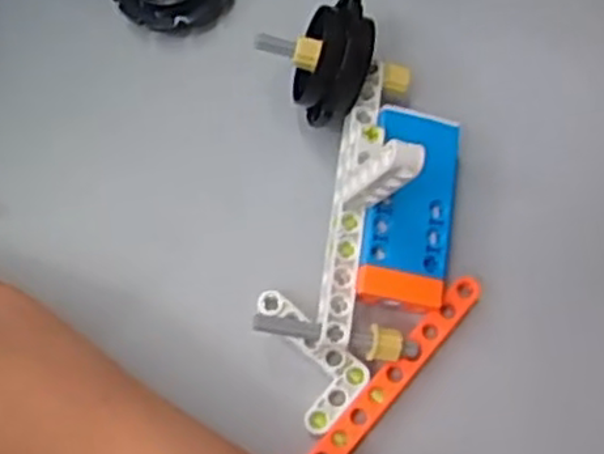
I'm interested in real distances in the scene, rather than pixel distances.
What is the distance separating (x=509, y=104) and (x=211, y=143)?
120mm

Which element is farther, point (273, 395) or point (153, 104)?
point (153, 104)

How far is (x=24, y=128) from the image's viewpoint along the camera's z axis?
34.2cm

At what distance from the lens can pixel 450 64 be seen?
13.62 inches

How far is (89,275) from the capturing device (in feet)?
1.069

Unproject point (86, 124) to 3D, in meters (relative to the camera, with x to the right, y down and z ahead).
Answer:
(-0.087, -0.041, 0.345)

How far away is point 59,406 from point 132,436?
0.023 meters

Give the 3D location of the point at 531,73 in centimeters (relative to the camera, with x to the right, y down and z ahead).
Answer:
(9.2, -6.1, 34.6)

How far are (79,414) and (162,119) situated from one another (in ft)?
0.451

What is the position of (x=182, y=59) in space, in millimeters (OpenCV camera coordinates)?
(-49, -68, 351)

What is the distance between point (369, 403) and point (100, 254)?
11.7 centimetres

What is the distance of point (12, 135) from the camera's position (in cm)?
34.1

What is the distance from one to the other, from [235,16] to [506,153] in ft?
0.404

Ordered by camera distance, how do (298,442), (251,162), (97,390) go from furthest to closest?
1. (251,162)
2. (298,442)
3. (97,390)

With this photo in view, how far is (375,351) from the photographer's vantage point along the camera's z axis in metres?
0.299

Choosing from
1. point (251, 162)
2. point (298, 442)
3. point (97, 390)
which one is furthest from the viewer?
point (251, 162)

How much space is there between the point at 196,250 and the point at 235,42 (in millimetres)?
89

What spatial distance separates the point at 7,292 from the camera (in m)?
0.282

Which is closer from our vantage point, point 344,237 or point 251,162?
point 344,237

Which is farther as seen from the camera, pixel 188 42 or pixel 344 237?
pixel 188 42

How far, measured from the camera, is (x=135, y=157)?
0.342 m

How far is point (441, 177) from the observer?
1.029 feet

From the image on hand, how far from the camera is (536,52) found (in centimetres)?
34.7
